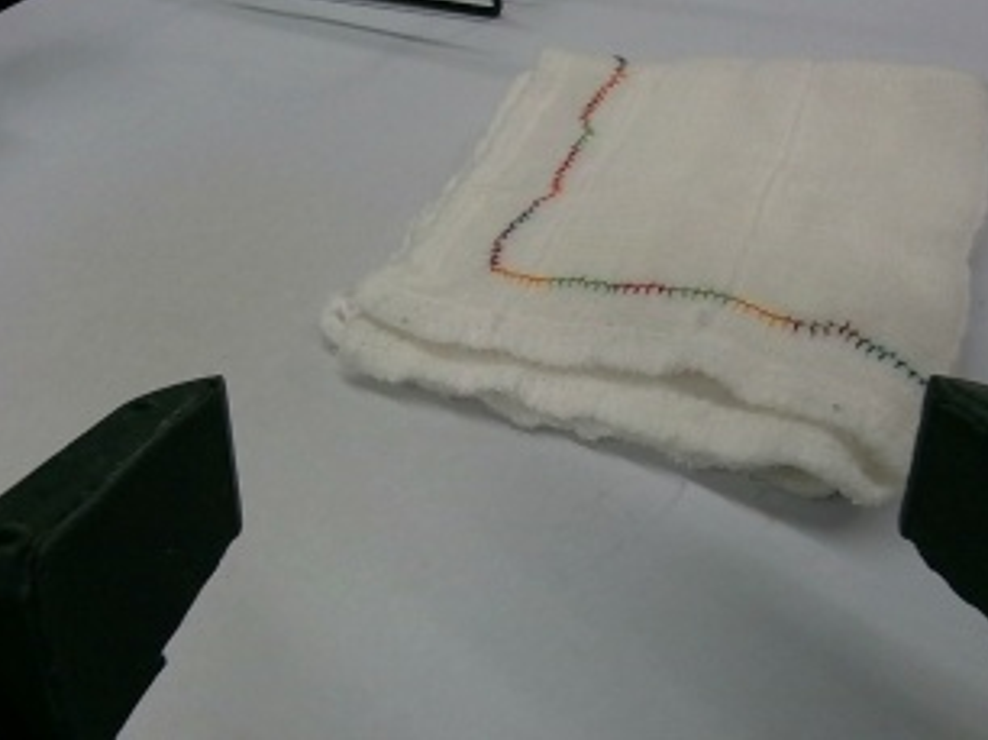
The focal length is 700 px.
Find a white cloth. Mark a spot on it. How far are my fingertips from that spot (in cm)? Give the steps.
Where the fingertips would meet: pixel (558, 392), depth ≈ 11.2 cm
White cloth: pixel (676, 279), depth ≈ 16.8 cm
Ahead = object depth - fingertip depth = 16.8 - 11.2 = 5.6 cm
Right of the fingertips ≈ 3.3 cm
Down from the fingertips ≈ -2.4 cm
Distance = √(ahead² + right² + down²) = √(5.6² + 3.3² + (-2.4)²) = 6.9 cm
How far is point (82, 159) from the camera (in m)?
0.326
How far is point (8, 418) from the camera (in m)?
0.218
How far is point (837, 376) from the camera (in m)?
0.142
